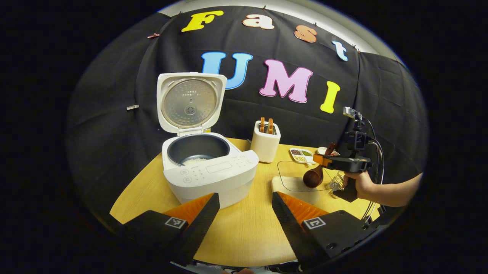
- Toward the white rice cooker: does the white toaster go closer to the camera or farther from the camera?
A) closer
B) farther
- A
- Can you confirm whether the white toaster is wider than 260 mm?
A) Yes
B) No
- B
